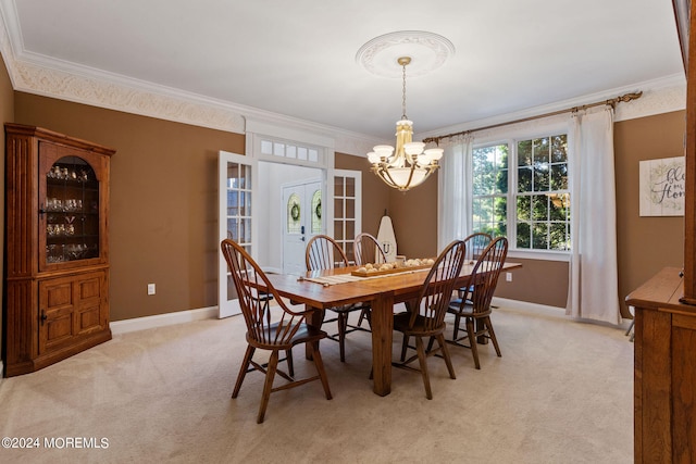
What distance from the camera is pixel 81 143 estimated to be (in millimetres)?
2990

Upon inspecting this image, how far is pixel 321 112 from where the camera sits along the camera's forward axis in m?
4.57

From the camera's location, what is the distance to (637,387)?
111 cm

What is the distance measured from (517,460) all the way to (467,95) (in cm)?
348

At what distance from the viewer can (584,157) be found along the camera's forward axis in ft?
12.9

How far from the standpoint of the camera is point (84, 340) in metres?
3.07

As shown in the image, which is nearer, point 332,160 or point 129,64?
point 129,64

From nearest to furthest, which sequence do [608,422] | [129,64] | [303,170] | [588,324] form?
[608,422] < [129,64] < [588,324] < [303,170]

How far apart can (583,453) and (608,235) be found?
280 cm

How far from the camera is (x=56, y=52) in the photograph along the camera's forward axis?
9.87ft

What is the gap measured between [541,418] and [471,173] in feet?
11.5

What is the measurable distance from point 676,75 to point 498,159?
1.89m

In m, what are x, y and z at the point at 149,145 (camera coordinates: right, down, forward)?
(-2.10, -0.92, 3.72)

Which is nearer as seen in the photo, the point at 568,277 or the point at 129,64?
the point at 129,64

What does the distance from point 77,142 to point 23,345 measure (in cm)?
163

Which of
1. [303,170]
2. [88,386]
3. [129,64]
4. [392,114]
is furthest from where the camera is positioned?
[303,170]

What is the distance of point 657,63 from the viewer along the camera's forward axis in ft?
10.5

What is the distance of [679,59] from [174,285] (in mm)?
5335

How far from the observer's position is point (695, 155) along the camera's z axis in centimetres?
102

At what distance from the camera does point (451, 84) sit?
142 inches

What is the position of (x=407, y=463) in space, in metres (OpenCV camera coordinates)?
(0.28, 1.09, 1.65)

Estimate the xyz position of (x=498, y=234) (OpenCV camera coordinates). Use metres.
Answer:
(2.07, 0.03, 4.84)

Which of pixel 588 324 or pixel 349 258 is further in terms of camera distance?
pixel 349 258
